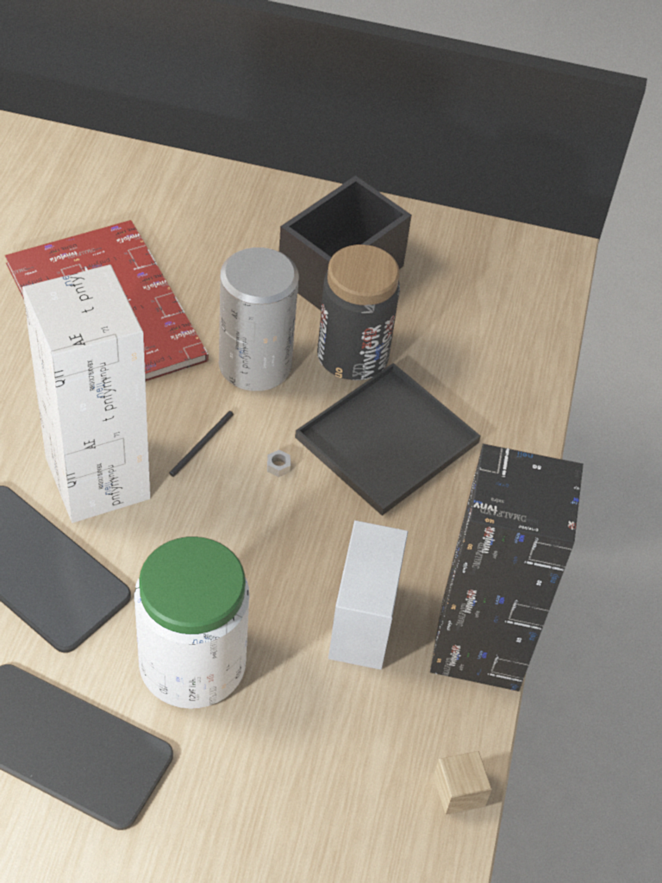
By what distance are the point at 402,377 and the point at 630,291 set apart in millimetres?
1214

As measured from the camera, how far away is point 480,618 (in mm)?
1056

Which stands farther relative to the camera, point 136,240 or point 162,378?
point 136,240

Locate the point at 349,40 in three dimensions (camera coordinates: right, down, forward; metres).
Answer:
(0.019, -0.407, 1.463)

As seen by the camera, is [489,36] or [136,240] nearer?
[136,240]

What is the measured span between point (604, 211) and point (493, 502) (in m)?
0.676

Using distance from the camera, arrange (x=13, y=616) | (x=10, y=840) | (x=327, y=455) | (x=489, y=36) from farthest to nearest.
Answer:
(x=489, y=36) → (x=327, y=455) → (x=13, y=616) → (x=10, y=840)

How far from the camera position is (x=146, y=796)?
1045 mm

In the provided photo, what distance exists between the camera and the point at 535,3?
9.513 ft

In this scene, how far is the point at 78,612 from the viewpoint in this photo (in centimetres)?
113.2

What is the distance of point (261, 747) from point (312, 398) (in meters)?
0.342

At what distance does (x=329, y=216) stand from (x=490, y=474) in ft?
1.524

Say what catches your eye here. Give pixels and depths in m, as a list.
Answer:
- jar (192,622): 1.002 m
- block (462,782): 1.044 m

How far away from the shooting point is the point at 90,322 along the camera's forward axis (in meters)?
1.047

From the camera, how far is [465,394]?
1.309 meters

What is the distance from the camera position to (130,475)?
1.175m

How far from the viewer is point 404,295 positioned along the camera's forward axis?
1.379m

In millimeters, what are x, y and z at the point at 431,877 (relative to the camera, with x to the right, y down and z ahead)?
(72, 311, 1031)
